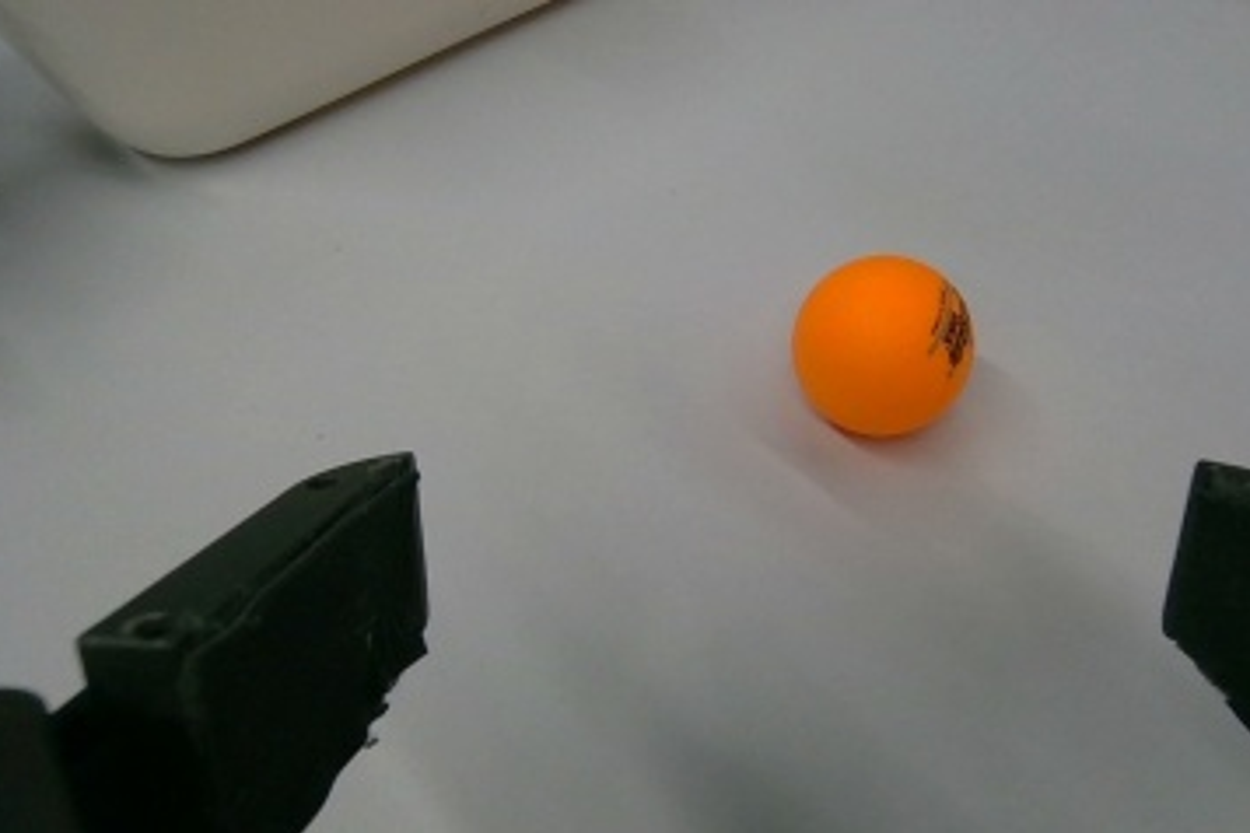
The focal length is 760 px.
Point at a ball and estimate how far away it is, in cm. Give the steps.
Pixel: (884, 344)
Edge pixels: (793, 348), (975, 348)
Size in the image = 975 − 793 = 182 px
Actual size ≈ 3.8 cm
Distance = focal length × actual size ÷ size in the image = 760 × 3.8 ÷ 182 = 15.9 cm
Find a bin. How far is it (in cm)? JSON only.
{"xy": [239, 61], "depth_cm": 24.5}
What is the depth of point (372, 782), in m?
0.140
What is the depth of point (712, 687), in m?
0.147
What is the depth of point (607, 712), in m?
0.145
